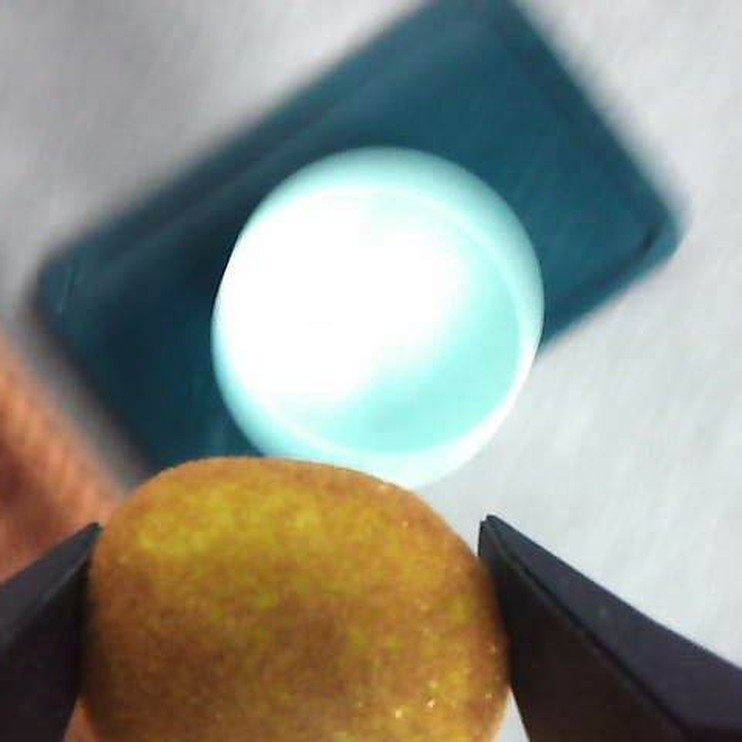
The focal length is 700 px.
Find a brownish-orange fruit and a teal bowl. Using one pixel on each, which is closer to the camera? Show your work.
Brownish-orange fruit: pixel (275, 599), depth ≈ 8.9 cm
Teal bowl: pixel (379, 313), depth ≈ 30.7 cm
Compare the depths: 8.9 < 30.7
Closer to the camera: brownish-orange fruit
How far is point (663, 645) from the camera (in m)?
0.08
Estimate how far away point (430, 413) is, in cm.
29.2
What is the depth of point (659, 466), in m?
0.32
